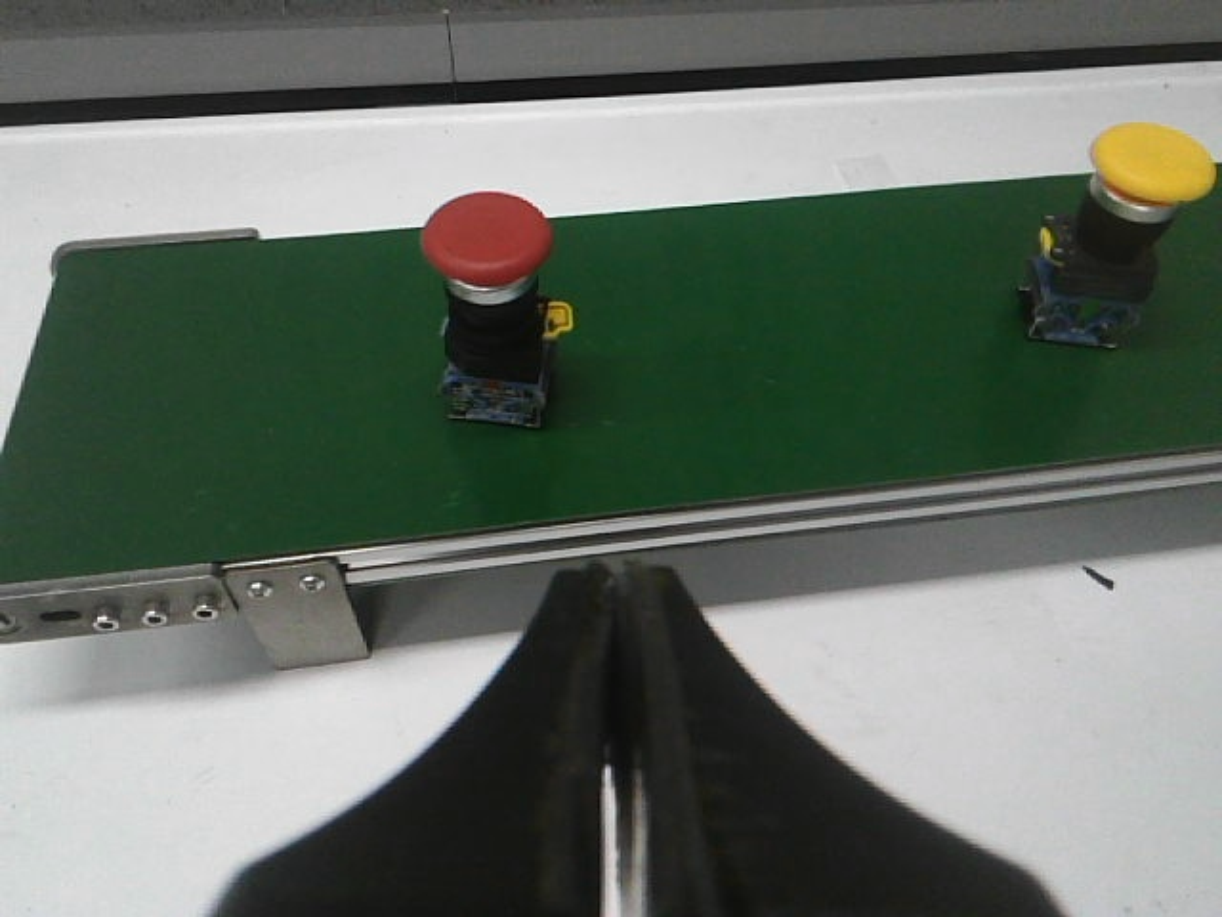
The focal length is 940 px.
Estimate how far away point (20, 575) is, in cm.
28.4
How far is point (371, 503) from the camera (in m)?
0.30
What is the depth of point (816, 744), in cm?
7.4
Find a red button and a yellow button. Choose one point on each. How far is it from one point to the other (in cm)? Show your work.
Red button: pixel (489, 237), depth ≈ 28.1 cm
Yellow button: pixel (1156, 163), depth ≈ 30.6 cm
Difference in the image plane ≈ 21.4 cm
Depth difference = 30.6 − 28.1 = 2.5 cm
Straight-line distance = √(difference in the image plane² + depth difference²) = √(21.4² + 2.5²) = 21.5 cm
